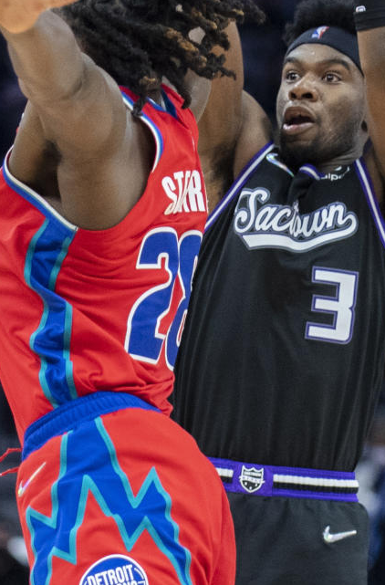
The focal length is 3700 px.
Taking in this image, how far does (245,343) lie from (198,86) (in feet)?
3.22

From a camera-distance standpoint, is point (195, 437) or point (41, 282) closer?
point (41, 282)

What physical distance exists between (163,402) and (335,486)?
4.81 ft

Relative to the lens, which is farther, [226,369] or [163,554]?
[226,369]

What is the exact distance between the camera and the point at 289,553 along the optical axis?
847 centimetres

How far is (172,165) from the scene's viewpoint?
7.18 meters

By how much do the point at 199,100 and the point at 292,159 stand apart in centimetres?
127

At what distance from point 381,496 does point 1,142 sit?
9921mm

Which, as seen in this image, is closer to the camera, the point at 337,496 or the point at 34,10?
the point at 34,10

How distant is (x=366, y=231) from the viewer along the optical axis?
8.96 m

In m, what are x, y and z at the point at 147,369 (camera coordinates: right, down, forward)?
(-0.09, 0.15, 7.18)

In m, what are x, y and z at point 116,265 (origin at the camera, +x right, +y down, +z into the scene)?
(-0.14, -0.05, 7.03)

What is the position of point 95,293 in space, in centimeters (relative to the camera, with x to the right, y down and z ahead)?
(-18, 0, 703)

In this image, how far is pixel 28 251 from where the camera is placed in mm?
6967

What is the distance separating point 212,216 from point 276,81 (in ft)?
49.5

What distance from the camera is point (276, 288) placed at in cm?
882

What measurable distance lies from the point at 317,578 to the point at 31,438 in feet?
5.03

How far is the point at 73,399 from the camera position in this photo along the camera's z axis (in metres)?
7.03

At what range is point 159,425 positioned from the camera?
7.04m

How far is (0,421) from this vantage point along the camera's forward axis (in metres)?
25.5

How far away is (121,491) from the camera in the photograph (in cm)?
680
